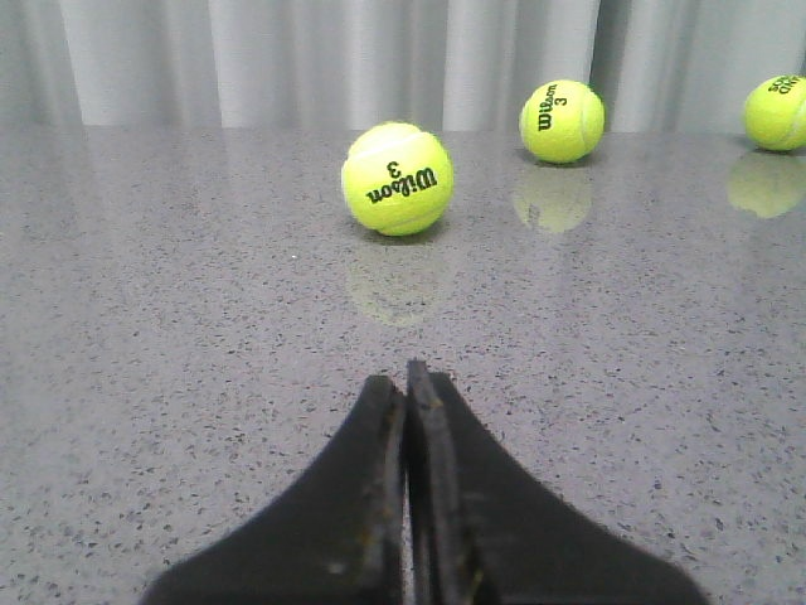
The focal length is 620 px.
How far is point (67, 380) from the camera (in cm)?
25.1
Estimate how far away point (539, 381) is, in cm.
25.1
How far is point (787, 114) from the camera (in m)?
0.537
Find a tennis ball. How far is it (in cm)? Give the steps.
Position in the image: (398, 169)
Opposite edges: (397, 122), (397, 235)
Span in pixels = 235 - 122 = 113 px
Actual span ≈ 6.7 cm
Depth = focal length * actual span / span in pixels = 620 * 6.7 / 113 = 36.8 cm
